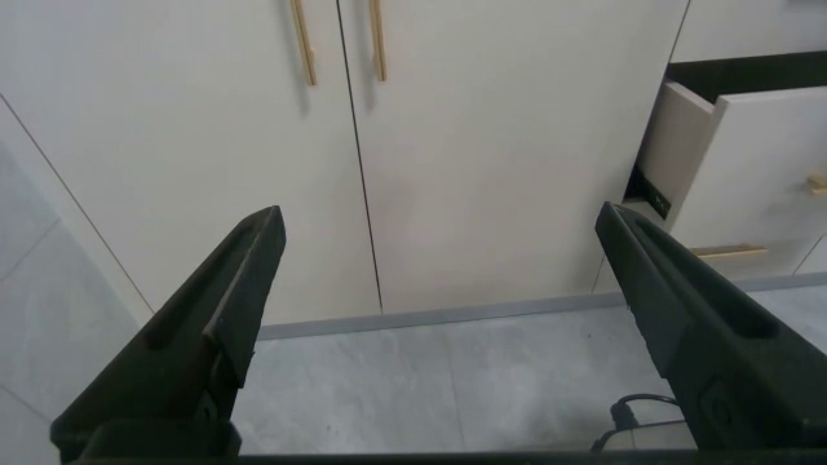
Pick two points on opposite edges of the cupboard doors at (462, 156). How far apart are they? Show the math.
Actual size ~ 40.0 cm
Edge pixels: (361, 156), (636, 156)
Size in pixels = 636 - 361 = 275 px
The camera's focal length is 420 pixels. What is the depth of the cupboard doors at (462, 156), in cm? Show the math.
Distance = focal length * actual size / size in pixels = 420 * 40.0 / 275 = 61.1 cm
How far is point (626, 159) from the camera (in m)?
0.620
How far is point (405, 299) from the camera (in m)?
0.770
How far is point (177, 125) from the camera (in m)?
0.524
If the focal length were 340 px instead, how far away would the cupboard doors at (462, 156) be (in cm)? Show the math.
Distance = focal length * actual size / size in pixels = 340 * 40.0 / 275 = 49.5 cm
